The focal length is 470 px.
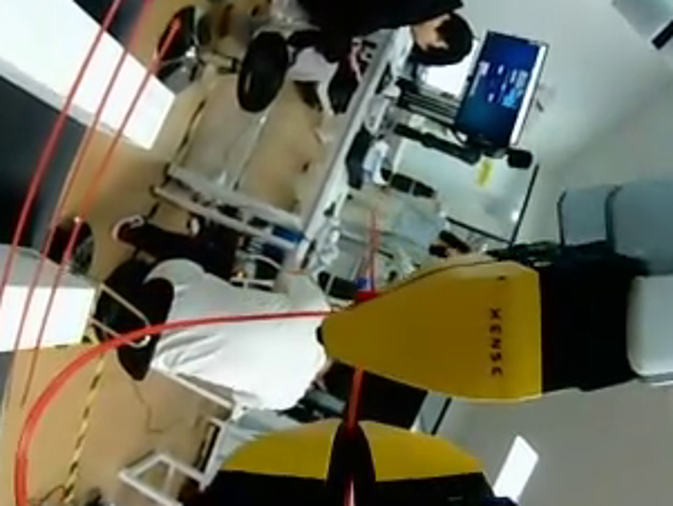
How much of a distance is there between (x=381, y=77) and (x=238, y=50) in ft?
2.433

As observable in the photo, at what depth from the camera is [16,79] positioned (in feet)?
1.027

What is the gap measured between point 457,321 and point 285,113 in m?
3.340

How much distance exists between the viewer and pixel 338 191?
2.040 meters

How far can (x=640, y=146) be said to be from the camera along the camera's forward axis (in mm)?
3278

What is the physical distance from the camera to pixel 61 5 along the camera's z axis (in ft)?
0.820

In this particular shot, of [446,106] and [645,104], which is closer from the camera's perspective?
[446,106]

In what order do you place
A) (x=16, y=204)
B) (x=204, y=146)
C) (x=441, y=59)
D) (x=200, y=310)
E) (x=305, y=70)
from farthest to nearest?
1. (x=204, y=146)
2. (x=305, y=70)
3. (x=441, y=59)
4. (x=200, y=310)
5. (x=16, y=204)

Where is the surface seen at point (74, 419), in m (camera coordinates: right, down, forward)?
(-1.278, 0.835, 1.956)

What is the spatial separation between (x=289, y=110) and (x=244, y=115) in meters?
0.766

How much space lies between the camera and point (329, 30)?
1.430m

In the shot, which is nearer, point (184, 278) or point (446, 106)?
point (184, 278)

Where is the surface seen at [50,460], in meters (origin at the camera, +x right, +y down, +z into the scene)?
(-1.378, 1.021, 1.815)

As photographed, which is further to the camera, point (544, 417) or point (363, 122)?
point (544, 417)

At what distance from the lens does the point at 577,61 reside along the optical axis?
326.9cm

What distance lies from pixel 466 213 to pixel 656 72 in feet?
10.789

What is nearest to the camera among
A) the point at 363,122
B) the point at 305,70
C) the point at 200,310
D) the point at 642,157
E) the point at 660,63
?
the point at 200,310

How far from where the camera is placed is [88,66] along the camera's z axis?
307mm

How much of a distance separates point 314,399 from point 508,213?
11.381 feet

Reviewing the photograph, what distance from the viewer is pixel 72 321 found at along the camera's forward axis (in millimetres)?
412

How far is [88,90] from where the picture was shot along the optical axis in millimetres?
320

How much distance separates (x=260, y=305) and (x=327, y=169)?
68.0 centimetres

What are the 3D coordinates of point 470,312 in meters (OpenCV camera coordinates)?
(0.027, 0.012, 0.092)
